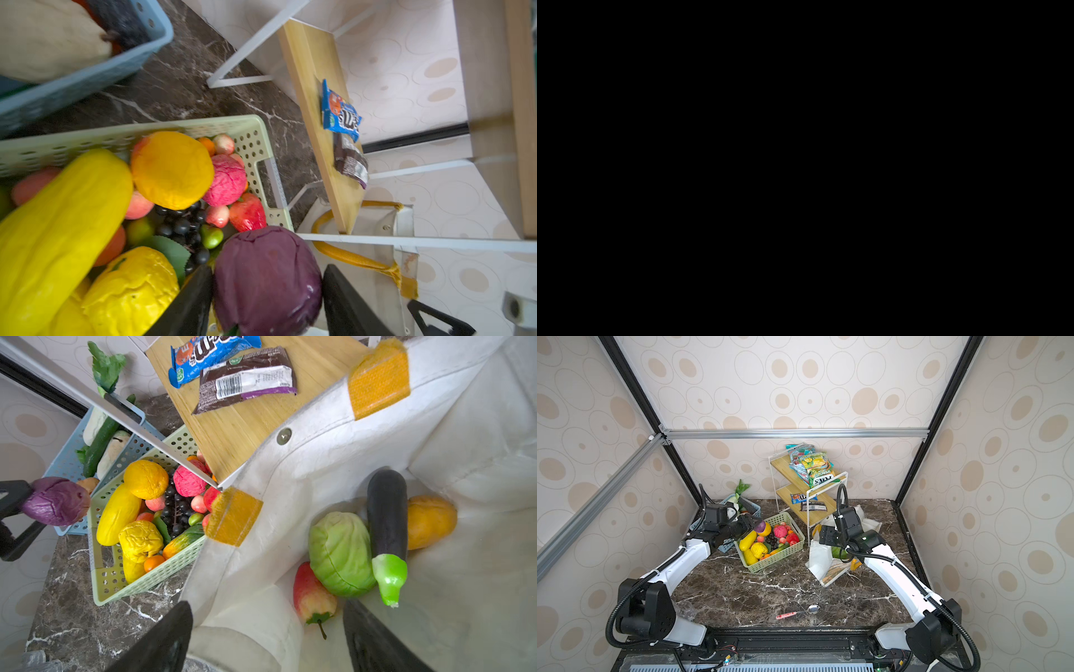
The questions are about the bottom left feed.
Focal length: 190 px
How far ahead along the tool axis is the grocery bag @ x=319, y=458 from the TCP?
10.7 cm
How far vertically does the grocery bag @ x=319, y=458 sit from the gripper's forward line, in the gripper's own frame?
4.4 cm up
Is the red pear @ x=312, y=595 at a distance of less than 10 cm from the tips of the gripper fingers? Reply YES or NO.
NO
